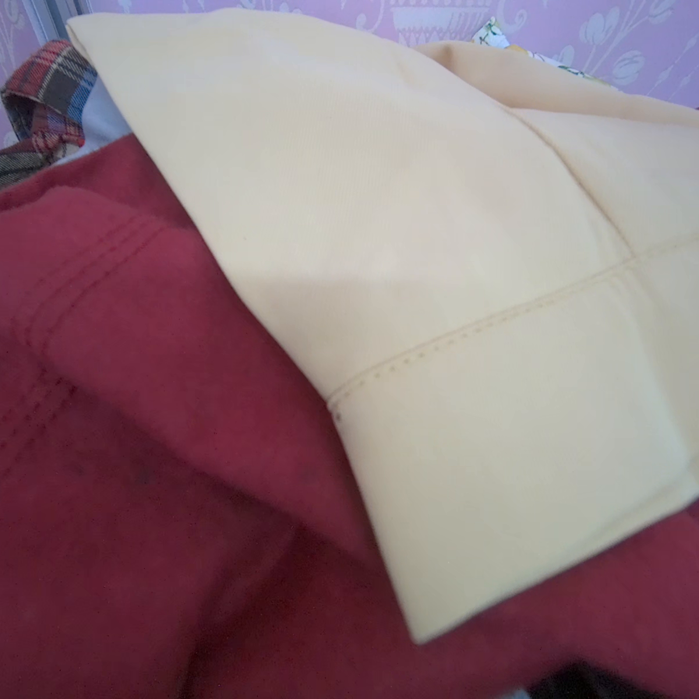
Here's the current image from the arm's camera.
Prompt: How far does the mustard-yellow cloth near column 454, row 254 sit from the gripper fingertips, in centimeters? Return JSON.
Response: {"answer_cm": 7.5}

